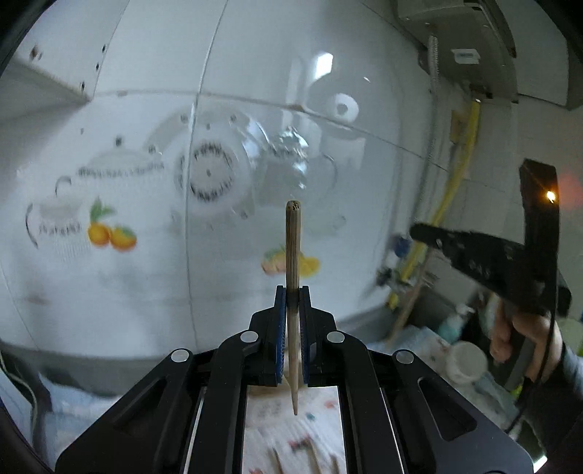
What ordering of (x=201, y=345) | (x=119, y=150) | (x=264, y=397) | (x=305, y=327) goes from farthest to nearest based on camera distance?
(x=201, y=345)
(x=264, y=397)
(x=119, y=150)
(x=305, y=327)

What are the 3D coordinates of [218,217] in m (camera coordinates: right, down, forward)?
(-0.086, -0.021, 0.249)

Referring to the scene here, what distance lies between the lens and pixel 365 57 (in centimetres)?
25.5

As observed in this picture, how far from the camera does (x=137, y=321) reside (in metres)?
0.24

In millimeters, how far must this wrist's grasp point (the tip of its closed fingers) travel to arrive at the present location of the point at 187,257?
172

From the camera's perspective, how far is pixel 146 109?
0.17 m

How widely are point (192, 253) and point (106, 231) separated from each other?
0.11 meters

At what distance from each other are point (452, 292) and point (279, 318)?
66.7 centimetres

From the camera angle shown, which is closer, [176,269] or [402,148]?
[176,269]

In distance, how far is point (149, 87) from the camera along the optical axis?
6.18 inches

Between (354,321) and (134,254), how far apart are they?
16.82 inches

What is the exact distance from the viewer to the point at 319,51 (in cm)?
22.3

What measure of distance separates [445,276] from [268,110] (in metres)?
0.64

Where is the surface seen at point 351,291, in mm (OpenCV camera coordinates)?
(112, 109, 422)

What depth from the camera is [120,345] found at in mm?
231

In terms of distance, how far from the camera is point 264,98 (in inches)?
8.72

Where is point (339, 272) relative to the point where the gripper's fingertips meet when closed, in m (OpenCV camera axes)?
(0.081, 0.029, 0.254)

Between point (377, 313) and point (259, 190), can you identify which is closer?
point (259, 190)

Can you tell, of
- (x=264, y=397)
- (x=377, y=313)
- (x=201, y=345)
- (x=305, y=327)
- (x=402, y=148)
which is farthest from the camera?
(x=377, y=313)

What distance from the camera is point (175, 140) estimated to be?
195mm

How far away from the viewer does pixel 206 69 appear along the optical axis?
178mm

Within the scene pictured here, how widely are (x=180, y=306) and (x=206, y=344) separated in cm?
8.9

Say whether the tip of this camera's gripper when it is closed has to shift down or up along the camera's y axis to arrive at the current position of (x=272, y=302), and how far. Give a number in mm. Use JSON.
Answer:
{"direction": "down", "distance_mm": 66}

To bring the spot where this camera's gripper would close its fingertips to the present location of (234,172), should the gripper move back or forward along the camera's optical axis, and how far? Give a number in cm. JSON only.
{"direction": "forward", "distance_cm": 10.9}

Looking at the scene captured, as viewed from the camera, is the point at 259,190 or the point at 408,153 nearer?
the point at 259,190

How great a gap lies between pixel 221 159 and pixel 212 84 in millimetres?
86

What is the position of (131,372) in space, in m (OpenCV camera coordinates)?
(-0.252, 0.211, 0.232)
